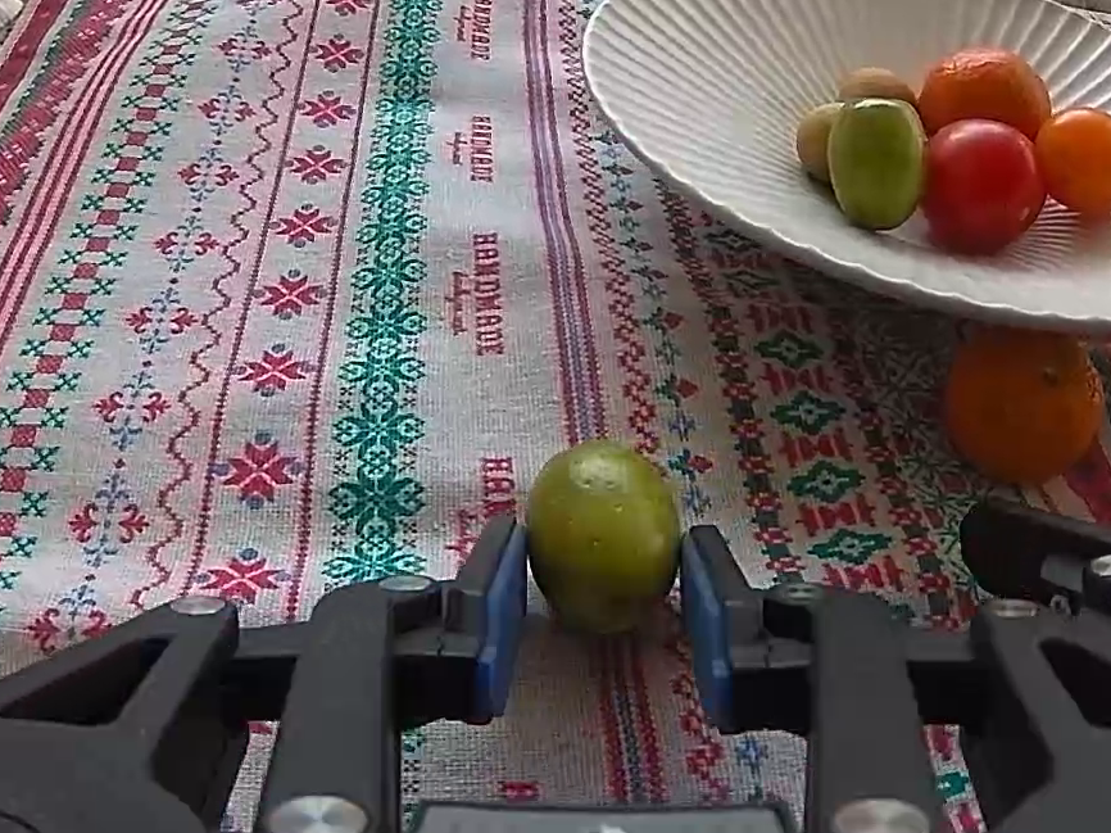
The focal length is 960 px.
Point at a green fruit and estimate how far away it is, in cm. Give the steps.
Position in the image: (604, 520)
Edge pixels: (594, 440), (612, 632)
Size in the image = sqrt((612 - 594)^2 + (632 - 440)^2) = 193 px
Physical size ≈ 3.2 cm
Distance from the camera = focal length * physical size / size in the image = 960 * 3.2 / 193 = 15.9 cm
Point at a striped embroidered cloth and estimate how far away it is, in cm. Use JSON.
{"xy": [284, 241], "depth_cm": 24.2}
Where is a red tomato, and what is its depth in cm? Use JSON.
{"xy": [983, 184], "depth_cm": 23.8}
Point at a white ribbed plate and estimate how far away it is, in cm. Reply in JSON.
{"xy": [711, 50], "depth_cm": 29.2}
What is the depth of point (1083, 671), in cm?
8.0
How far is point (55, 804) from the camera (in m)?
0.055
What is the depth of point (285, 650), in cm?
9.1
